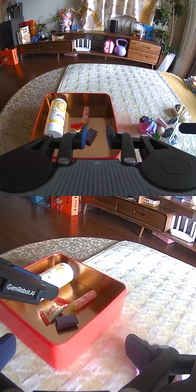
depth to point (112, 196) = 190.3 centimeters
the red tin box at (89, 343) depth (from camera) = 31.3 centimeters
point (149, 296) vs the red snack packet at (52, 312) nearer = The red snack packet at (52, 312)
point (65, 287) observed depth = 42.8 centimeters
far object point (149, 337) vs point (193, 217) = Point (193, 217)
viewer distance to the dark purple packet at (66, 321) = 33.4 centimeters
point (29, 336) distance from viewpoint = 27.8 centimeters
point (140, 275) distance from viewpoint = 50.4 centimeters
